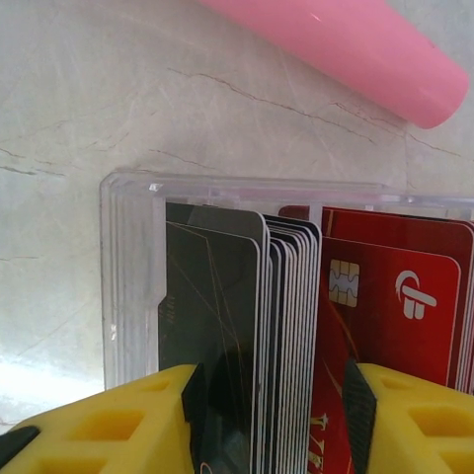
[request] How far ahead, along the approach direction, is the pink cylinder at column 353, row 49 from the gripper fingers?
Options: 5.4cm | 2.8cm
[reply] 5.4cm
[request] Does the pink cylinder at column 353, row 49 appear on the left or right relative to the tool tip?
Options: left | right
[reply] right
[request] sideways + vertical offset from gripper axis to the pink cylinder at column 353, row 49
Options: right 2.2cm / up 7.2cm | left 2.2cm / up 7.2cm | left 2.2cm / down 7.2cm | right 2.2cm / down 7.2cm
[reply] right 2.2cm / up 7.2cm
